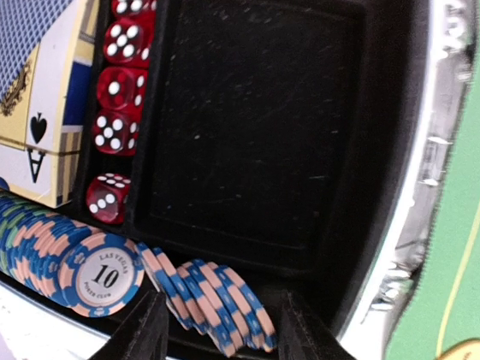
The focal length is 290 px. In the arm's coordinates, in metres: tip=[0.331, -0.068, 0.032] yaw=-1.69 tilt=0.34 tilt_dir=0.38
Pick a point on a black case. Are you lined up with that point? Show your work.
Black case: pixel (267, 168)
Going straight down, the gripper lands at: (222, 304)
Gap right in the picture ≈ 0.013 m
Gap up in the picture ≈ 0.045 m
Picture right, in the arm's axes = (cos(yaw), sin(yaw)) = (cos(-1.69), sin(-1.69)) = (-0.119, -0.993)
Picture up, in the arm's axes = (-sin(yaw), cos(yaw)) = (0.993, -0.119)
Move = gap right * picture right + gap up * picture up = 0.013 * (-0.119, -0.993) + 0.045 * (0.993, -0.119) = (0.043, -0.018) m
New position = tip + move = (0.331, -0.068) + (0.043, -0.018) = (0.374, -0.086) m
Length of the move = sqrt(0.043^2 + (-0.018)^2) = 0.047 m
Lined up (within 0.02 m)? 0.047 >= 0.02, so no
